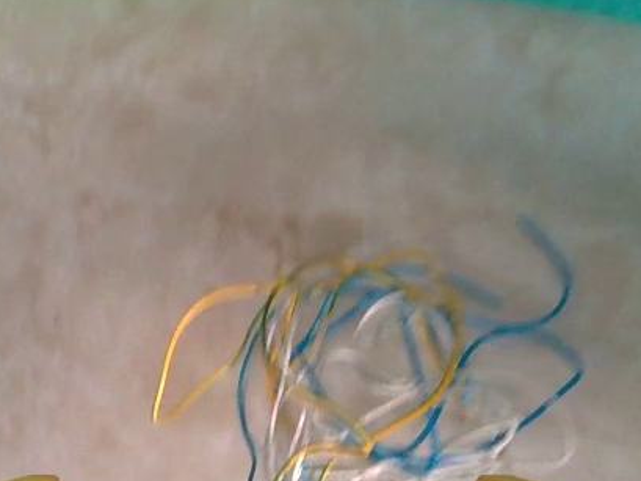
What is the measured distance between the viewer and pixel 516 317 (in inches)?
8.76

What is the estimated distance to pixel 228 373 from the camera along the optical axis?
264 mm

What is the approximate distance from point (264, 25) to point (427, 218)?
0.137 m

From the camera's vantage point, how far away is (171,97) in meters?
0.326

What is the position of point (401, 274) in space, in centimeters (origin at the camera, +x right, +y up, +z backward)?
(3.1, -1.4, -24.4)

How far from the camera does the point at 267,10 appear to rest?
314 millimetres

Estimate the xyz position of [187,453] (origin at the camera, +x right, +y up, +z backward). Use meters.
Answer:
(-0.058, -0.093, -0.261)

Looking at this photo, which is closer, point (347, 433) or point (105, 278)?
point (347, 433)

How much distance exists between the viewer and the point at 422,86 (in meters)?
0.265

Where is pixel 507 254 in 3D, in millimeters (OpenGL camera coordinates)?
(67, -5, -231)

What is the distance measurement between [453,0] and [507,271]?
0.396 ft

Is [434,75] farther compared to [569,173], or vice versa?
[434,75]

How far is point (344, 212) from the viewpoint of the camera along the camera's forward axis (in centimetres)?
26.3

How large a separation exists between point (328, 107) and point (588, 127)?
4.22 inches

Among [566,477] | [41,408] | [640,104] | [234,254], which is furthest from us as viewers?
[41,408]

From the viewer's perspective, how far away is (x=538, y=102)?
0.796 ft

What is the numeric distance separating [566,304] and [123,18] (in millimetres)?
291

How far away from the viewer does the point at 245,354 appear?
10.36 inches

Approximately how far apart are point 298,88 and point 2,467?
24.6cm

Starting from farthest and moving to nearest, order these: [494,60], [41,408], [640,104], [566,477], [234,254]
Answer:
1. [41,408]
2. [234,254]
3. [494,60]
4. [640,104]
5. [566,477]

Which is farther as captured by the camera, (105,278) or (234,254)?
(105,278)

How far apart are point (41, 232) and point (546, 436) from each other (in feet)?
0.913

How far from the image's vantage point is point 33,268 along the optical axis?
1.100ft
